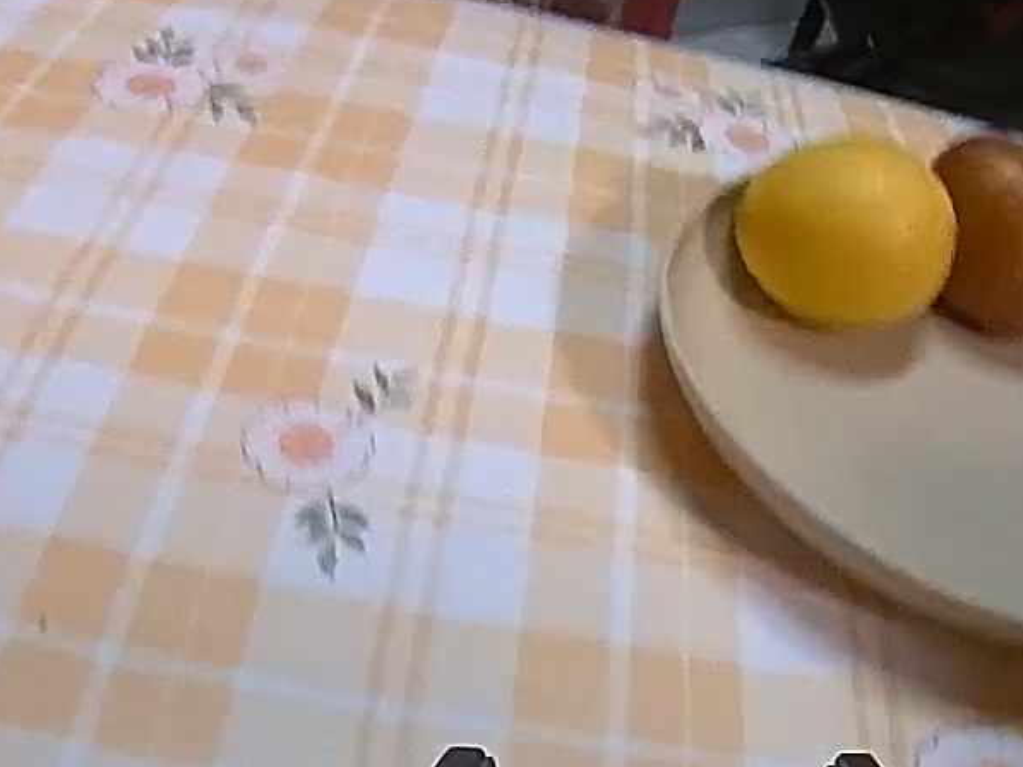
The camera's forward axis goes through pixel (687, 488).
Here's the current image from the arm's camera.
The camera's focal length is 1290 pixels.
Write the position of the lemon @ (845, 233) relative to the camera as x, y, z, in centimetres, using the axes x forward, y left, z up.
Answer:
(34.3, -5.3, 6.7)
